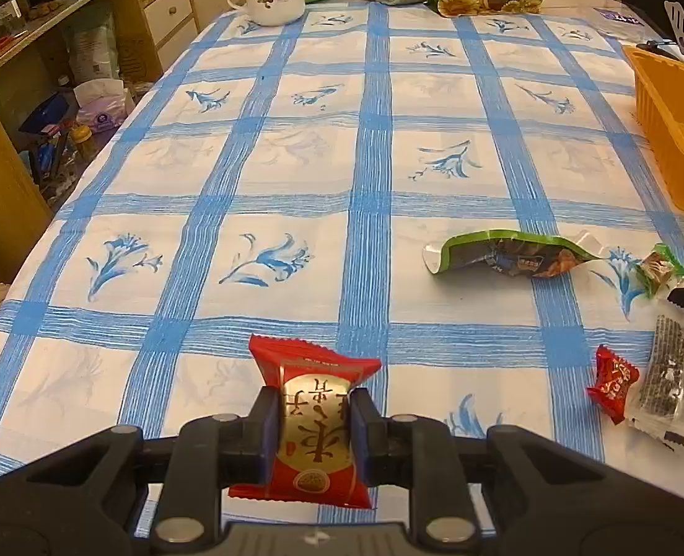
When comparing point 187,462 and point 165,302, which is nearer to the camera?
point 187,462

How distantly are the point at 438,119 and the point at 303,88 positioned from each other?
14.4cm

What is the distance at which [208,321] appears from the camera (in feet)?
0.89

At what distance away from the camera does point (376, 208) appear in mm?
322

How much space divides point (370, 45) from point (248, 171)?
0.865 feet

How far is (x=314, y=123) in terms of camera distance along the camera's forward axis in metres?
0.40

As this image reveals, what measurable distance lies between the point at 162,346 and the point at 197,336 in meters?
0.02

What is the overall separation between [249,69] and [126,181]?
212mm

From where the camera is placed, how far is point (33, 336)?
0.27 m

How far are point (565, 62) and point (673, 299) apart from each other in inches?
14.49

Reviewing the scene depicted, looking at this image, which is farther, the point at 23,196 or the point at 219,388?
the point at 23,196

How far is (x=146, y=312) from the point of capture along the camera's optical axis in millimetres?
278

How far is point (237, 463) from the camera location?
0.09 meters

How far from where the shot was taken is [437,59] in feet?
1.56

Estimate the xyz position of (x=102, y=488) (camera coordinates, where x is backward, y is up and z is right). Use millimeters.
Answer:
(-66, -36, -41)

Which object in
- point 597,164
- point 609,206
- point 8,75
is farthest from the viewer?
point 8,75

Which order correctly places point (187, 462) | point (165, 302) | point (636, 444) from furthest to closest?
point (165, 302) > point (636, 444) > point (187, 462)

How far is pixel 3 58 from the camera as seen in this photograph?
0.60 m

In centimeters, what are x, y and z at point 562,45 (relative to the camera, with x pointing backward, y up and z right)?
(-51.1, 30.9, 29.9)

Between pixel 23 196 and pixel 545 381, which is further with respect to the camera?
pixel 23 196

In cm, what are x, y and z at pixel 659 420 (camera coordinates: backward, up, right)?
(-19.3, -7.3, 16.8)

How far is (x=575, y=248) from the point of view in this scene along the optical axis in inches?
10.03

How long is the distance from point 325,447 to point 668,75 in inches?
19.74
